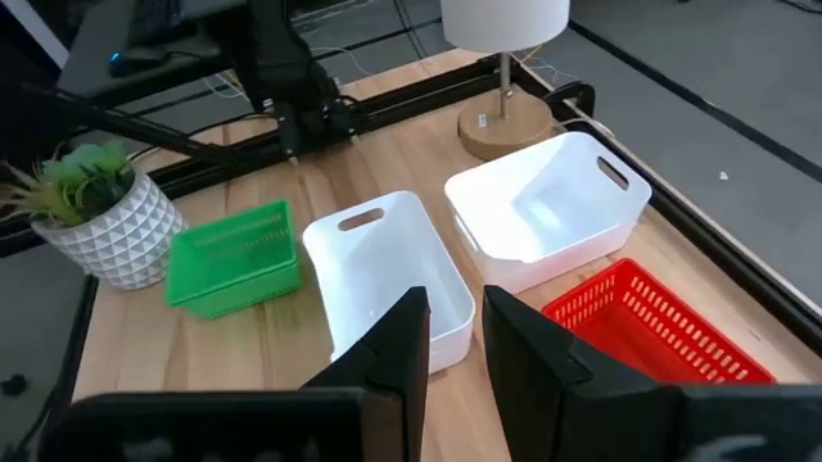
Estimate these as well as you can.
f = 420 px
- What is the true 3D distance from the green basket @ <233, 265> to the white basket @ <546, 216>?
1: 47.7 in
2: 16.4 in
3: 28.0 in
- 2
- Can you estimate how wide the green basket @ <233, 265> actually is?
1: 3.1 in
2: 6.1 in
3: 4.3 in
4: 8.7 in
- 2
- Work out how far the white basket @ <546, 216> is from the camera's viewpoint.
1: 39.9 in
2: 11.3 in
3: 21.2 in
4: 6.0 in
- 3
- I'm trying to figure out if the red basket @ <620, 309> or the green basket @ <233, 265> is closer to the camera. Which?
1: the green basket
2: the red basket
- 2
